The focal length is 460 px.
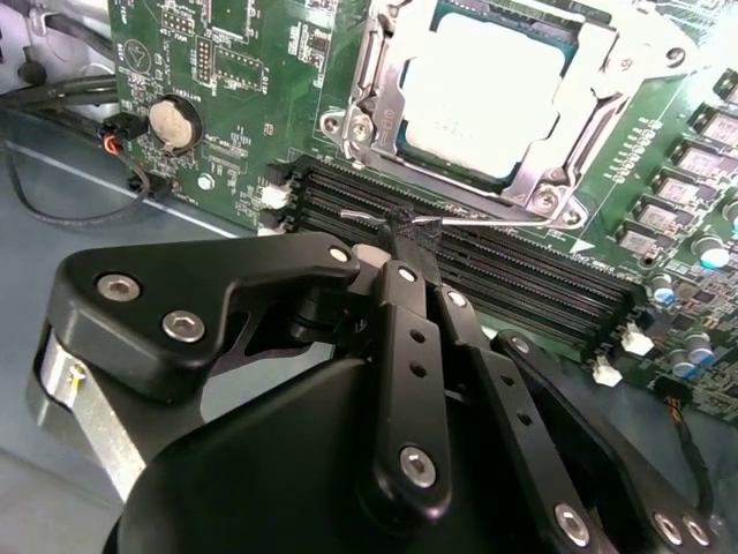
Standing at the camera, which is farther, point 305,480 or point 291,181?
point 291,181

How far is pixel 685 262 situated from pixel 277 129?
0.519 ft

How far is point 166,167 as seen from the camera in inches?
8.24

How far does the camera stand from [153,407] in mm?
68

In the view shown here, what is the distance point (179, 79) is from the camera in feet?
0.592

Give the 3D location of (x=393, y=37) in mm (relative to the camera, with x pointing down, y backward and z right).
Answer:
(-74, -142, 8)

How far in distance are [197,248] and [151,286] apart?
0.053 ft

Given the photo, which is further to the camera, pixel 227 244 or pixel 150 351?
pixel 227 244

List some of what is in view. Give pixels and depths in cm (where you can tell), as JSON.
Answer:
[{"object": "cpu cover", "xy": [371, 87], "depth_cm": 15.3}, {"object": "thin silver wire lever", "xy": [360, 215]}]

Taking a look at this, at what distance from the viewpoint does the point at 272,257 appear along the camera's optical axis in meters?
0.098

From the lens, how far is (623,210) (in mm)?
157

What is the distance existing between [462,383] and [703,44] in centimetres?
11.5

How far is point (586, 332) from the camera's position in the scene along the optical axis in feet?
0.610

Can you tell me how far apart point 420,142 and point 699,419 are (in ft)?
0.549

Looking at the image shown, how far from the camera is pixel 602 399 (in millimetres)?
189

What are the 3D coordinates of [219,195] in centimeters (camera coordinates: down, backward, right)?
(-3.6, -20.8, -6.7)

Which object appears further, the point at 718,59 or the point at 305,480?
the point at 718,59

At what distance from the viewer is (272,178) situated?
0.563 ft
